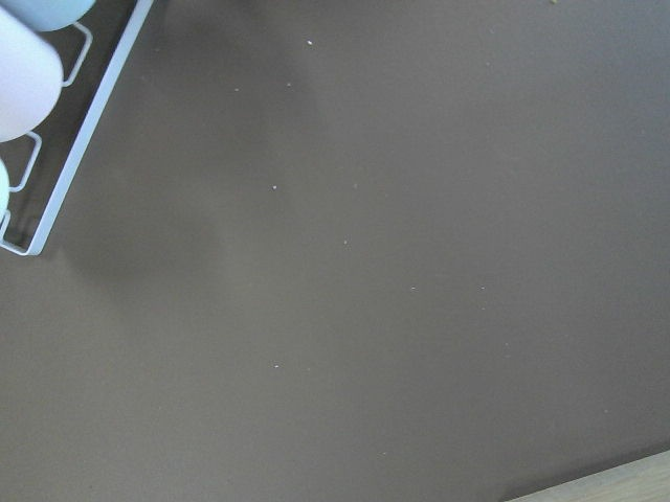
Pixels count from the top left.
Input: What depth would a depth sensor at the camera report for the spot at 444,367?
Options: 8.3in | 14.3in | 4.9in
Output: 14.3in
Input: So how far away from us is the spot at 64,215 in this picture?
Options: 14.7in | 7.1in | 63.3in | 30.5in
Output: 14.7in
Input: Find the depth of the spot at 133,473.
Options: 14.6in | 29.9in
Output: 14.6in
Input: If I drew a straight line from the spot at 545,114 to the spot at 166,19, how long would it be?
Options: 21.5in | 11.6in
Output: 11.6in
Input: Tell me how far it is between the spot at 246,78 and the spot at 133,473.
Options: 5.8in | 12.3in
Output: 12.3in
